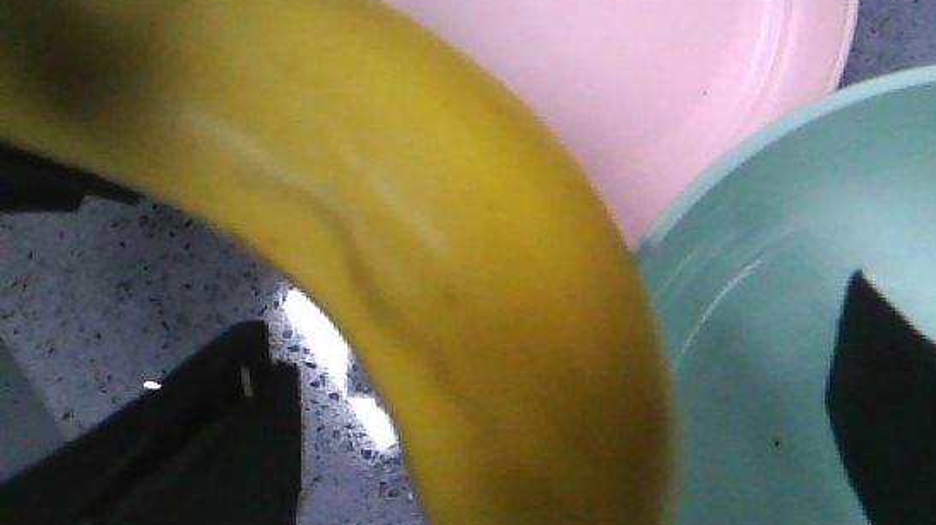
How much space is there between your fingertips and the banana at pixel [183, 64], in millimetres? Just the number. 65
